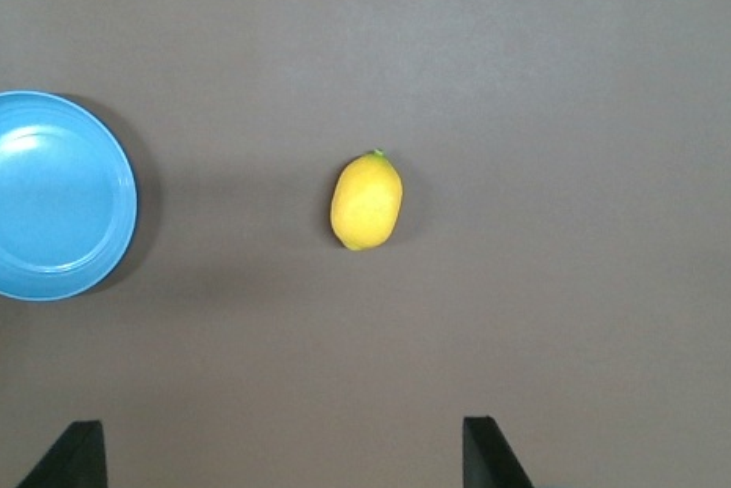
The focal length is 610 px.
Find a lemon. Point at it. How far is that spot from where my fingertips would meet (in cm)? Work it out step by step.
Where the fingertips would meet: at (286, 427), depth ≈ 16.4 cm
Lemon: at (365, 200), depth ≈ 51.0 cm
Forward = object depth - fingertip depth = 51.0 - 16.4 = 34.6 cm
Right of the fingertips ≈ 4.4 cm
Down from the fingertips ≈ -6.4 cm
Straight-line distance = √(forward² + right² + down²) = √(34.6² + 4.4² + (-6.4)²) = 35.5 cm
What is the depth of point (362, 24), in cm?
56.5
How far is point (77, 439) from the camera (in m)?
0.14
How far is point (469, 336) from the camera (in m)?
0.61
